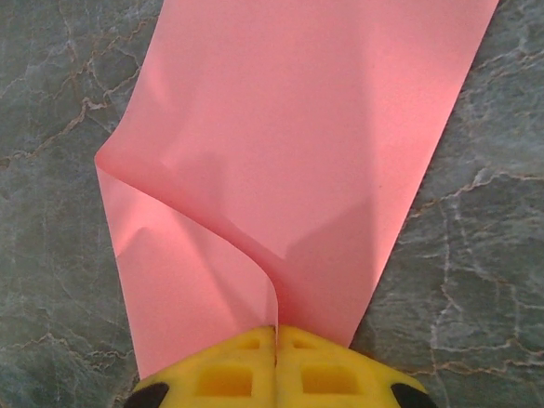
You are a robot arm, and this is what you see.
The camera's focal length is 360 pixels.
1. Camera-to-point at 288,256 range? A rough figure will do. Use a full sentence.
In camera coordinates, the point at 288,256 has a depth of 94 mm.
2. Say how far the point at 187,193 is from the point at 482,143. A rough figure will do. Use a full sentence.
The 3D distance between the point at 187,193 and the point at 482,143 comes to 79 mm.
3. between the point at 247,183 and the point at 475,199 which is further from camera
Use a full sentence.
In this photo, of the point at 247,183 and the point at 475,199, the more distant one is the point at 247,183.
